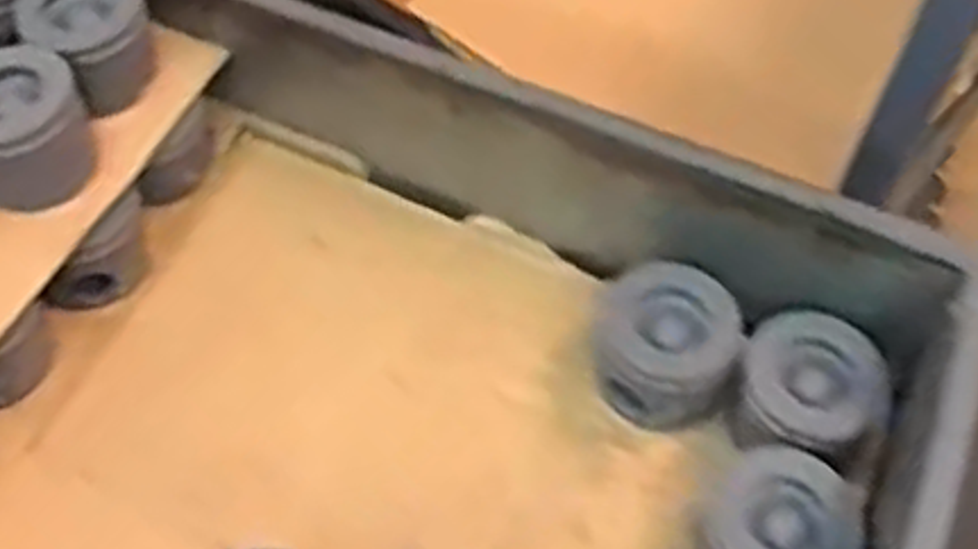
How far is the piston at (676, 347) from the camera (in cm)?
90.7
